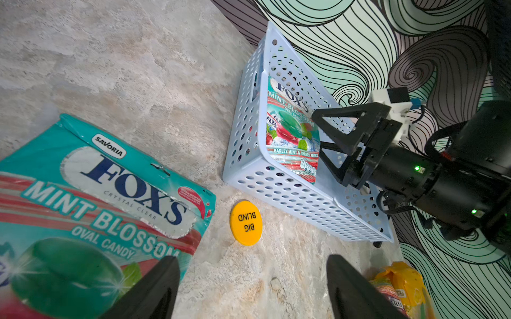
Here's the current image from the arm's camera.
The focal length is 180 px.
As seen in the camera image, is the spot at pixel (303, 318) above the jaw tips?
No.
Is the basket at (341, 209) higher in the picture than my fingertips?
Yes.
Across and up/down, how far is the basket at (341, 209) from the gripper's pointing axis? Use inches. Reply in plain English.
The sideways and vertical offset from the gripper's axis to the basket at (341, 209) is 4.7 inches to the right and 2.9 inches down.
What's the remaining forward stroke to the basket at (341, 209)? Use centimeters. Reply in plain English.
The forward offset of the basket at (341, 209) from the gripper's fingertips along the gripper's axis is 12.4 centimeters.
